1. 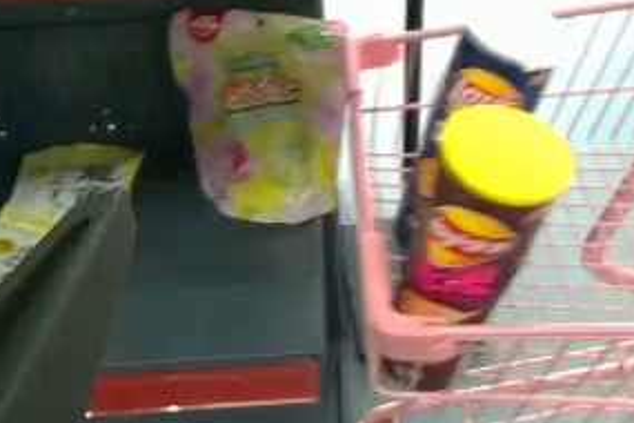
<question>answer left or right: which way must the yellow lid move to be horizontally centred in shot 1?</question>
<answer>Left</answer>
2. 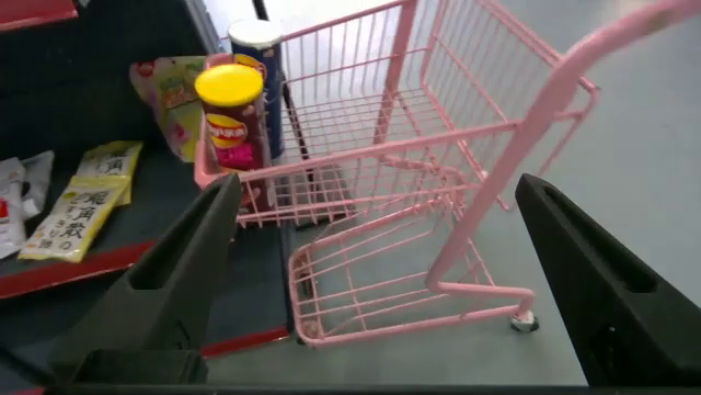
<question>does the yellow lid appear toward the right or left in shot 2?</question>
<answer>Left</answer>
